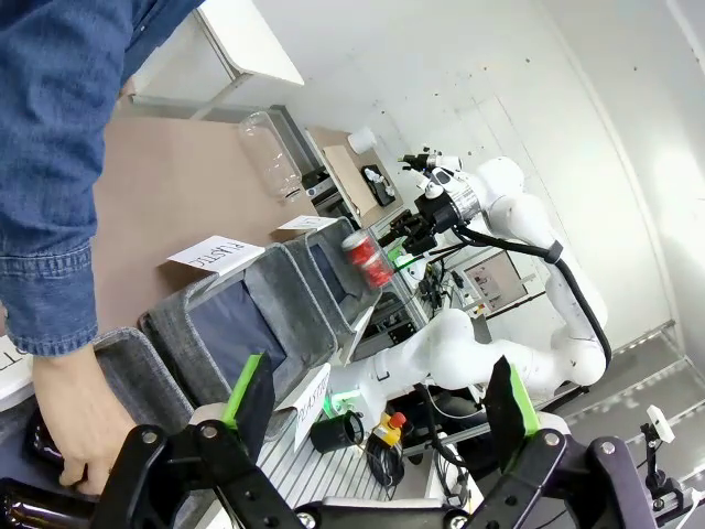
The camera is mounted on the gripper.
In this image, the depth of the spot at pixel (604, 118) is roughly 2.61 meters.
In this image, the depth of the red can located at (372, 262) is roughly 1.02 meters.
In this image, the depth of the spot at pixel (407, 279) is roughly 2.15 meters.
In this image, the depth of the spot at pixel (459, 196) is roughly 0.77 meters.
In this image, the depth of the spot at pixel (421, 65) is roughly 2.95 meters.
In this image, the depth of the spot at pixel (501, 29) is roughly 2.65 meters.
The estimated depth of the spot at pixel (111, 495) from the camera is 0.07 meters.
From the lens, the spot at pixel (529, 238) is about 0.74 meters away.
